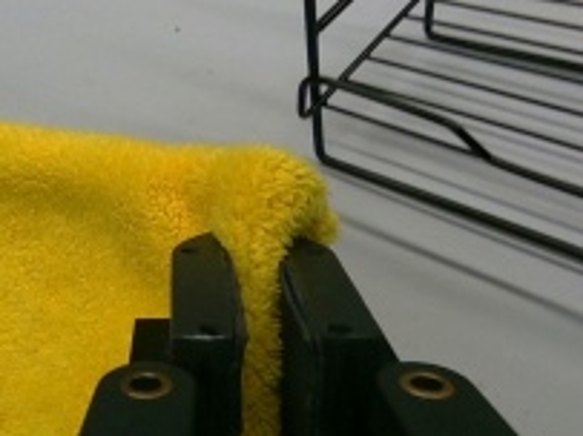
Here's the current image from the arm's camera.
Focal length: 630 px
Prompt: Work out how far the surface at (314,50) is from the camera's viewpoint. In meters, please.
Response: From the viewpoint of this photo, the surface at (314,50) is 0.242 metres away.

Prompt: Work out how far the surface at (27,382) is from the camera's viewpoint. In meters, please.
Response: From the viewpoint of this photo, the surface at (27,382) is 0.123 metres away.

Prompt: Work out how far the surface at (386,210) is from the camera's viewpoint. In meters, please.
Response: From the viewpoint of this photo, the surface at (386,210) is 0.265 metres away.

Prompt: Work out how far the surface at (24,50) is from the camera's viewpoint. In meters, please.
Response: From the viewpoint of this photo, the surface at (24,50) is 0.371 metres away.

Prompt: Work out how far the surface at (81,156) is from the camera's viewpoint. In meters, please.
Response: From the viewpoint of this photo, the surface at (81,156) is 0.119 metres away.

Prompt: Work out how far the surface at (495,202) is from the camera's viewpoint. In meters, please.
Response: From the viewpoint of this photo, the surface at (495,202) is 0.264 metres away.

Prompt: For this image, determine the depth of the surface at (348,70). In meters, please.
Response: From the viewpoint of this photo, the surface at (348,70) is 0.270 metres away.

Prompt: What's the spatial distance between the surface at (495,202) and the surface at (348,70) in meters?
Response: The direct distance between the surface at (495,202) and the surface at (348,70) works out to 0.080 metres.

